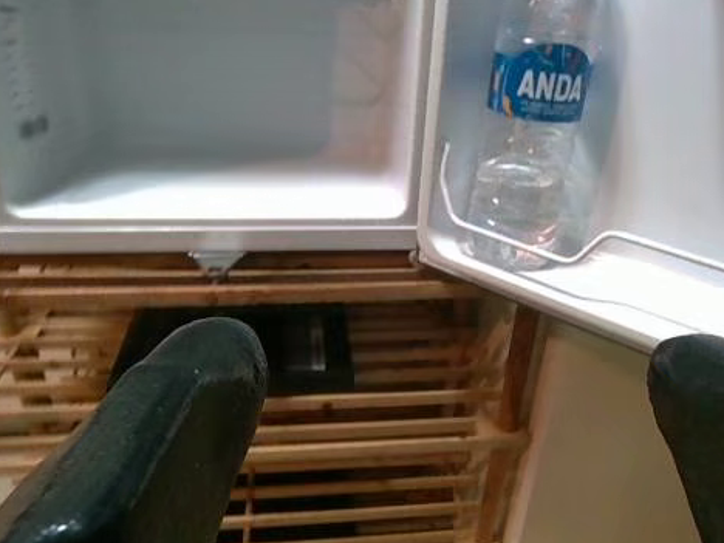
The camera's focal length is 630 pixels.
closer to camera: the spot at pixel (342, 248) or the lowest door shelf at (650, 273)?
The lowest door shelf at (650, 273)
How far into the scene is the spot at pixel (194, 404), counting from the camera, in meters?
0.072 m
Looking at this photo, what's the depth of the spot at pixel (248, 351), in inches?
3.7 in
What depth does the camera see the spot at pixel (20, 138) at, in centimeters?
53.0 cm
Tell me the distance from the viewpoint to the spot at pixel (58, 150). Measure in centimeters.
57.8 cm
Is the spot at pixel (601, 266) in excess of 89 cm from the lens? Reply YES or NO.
NO
